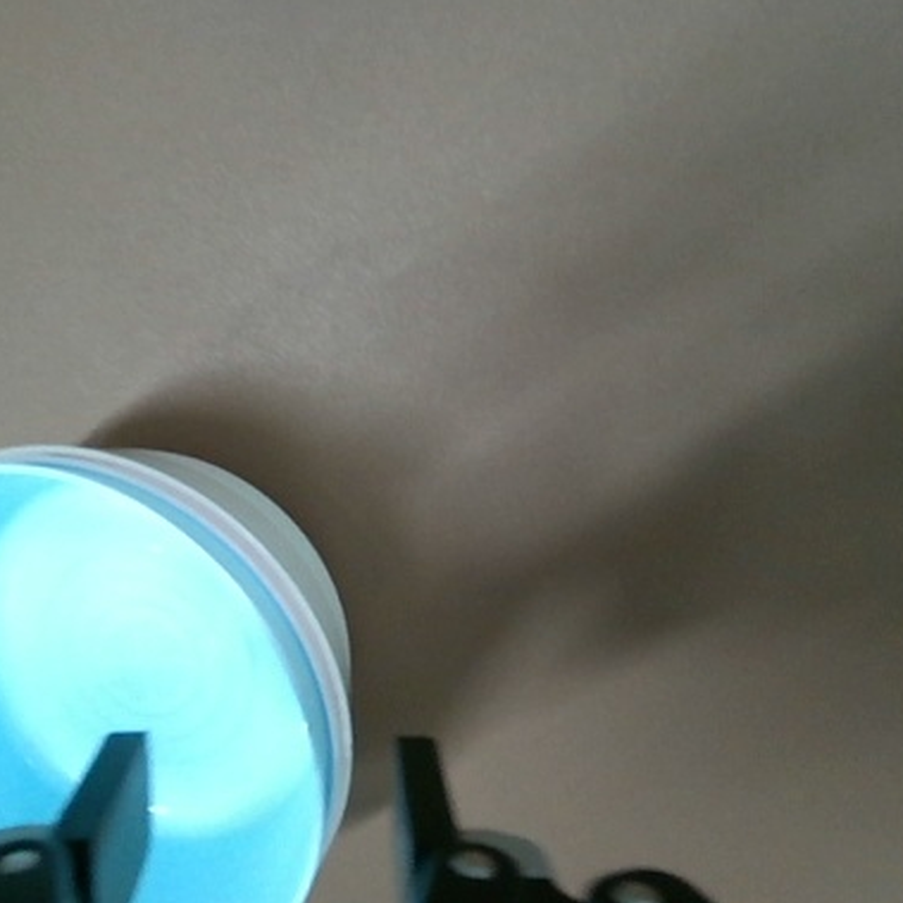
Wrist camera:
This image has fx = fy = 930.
- the light blue bowl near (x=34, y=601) left/right from fingers (cm; count right as positive): -6.7
- gripper advance to level with the light blue bowl (cm): 7.9
- gripper-frame up/down to the light blue bowl (cm; positive means up): 1.2
